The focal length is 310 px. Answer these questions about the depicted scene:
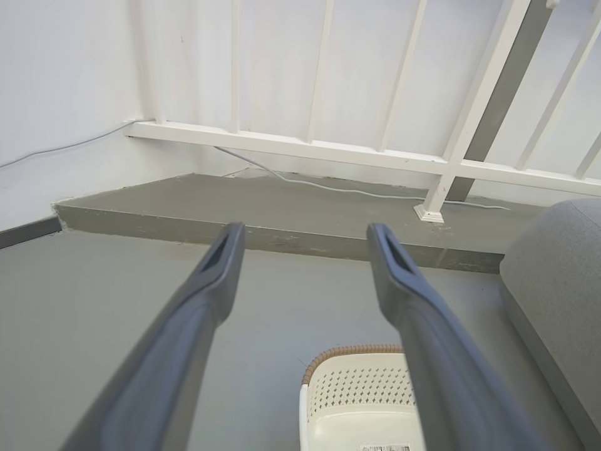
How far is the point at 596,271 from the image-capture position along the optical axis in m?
0.48

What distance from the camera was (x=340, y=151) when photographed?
2.592 ft

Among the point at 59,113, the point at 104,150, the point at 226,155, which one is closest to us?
the point at 59,113

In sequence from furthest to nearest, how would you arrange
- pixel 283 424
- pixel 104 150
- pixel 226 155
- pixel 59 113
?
pixel 226 155
pixel 104 150
pixel 59 113
pixel 283 424

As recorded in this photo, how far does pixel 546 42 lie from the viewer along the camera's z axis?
0.81 meters

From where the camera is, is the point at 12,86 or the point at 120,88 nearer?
the point at 12,86

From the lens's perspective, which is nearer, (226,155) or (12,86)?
(12,86)

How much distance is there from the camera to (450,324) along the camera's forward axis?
6.8 centimetres

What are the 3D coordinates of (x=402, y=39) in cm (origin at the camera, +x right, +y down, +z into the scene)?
(29.4, -53.6, 85.1)

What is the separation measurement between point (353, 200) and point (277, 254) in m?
0.31

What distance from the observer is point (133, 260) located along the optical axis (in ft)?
2.37

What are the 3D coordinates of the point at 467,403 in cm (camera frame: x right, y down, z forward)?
(3.0, 3.2, 5.5)

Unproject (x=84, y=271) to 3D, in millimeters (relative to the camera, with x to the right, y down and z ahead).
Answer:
(-490, 105, 675)

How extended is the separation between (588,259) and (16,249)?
117.4 cm

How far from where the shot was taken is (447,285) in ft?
2.60

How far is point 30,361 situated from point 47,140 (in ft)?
1.50

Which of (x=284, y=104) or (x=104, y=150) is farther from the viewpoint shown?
(x=284, y=104)

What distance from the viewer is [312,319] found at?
2.181 ft

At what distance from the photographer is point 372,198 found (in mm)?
972

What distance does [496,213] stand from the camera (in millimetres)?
1001

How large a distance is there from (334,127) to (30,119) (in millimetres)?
803

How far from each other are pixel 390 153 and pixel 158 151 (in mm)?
642

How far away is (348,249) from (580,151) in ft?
2.99
